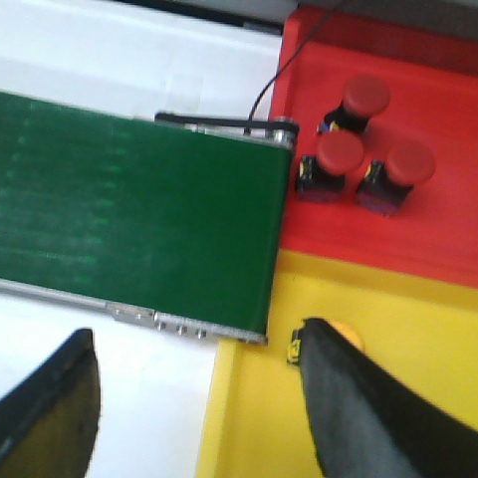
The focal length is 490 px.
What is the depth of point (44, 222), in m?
0.35
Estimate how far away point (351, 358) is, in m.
0.09
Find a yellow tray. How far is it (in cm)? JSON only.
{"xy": [444, 338], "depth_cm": 40.7}
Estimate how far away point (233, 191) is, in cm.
36.5
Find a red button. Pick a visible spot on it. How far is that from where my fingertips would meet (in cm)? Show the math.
Where the fingertips would meet: at (207, 361), depth ≈ 11.7 cm
Red button: at (341, 149), depth ≈ 37.3 cm
Forward = object depth − fingertip depth = 37.3 − 11.7 = 25.6 cm
Right of the fingertips ≈ 10.8 cm
Down from the fingertips ≈ -9.1 cm
Distance = √(forward² + right² + down²) = √(25.6² + 10.8² + (-9.1)²) = 29.2 cm
